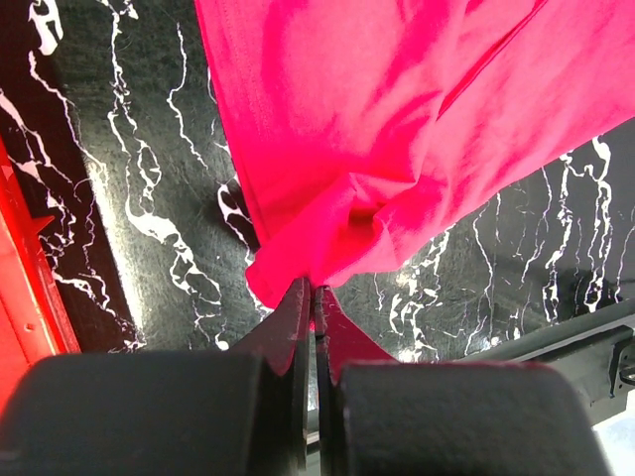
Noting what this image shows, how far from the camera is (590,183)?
361mm

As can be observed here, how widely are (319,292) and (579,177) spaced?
1.109 feet

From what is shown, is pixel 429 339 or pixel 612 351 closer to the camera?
pixel 429 339

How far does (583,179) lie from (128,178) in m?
0.38

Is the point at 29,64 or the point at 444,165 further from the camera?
the point at 444,165

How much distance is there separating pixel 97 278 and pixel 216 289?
7.2cm

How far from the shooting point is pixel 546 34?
277 mm

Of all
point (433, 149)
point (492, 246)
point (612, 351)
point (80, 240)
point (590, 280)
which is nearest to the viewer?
point (80, 240)

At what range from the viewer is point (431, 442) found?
2.9 centimetres

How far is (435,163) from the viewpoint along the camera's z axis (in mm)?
272

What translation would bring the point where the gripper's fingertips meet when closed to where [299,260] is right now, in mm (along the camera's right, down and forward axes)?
(-7, -11, 16)

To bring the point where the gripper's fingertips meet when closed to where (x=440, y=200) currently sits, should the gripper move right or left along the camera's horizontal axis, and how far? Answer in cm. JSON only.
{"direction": "right", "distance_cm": 8.3}

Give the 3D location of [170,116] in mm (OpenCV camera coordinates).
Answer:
(-87, -74, 226)

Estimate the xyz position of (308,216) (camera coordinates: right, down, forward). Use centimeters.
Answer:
(-0.5, -1.2, 18.4)

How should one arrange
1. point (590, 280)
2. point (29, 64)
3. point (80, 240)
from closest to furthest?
point (29, 64)
point (80, 240)
point (590, 280)

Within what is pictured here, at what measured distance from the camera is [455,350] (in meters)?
0.36

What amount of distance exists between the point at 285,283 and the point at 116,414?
13.7cm

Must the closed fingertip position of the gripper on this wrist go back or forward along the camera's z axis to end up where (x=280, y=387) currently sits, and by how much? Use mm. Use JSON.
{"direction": "back", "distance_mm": 105}

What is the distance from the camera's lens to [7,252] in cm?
14.9

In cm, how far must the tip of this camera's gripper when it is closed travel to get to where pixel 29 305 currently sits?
11.7

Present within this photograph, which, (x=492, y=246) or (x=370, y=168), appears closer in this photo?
(x=370, y=168)

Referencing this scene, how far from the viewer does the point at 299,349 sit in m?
0.08

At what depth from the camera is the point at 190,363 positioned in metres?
0.03

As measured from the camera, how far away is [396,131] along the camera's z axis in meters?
0.25

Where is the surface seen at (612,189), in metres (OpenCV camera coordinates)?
(0.287, -0.051, 0.374)

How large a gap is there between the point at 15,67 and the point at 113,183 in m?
0.07

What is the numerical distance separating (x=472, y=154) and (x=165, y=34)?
21.6 cm
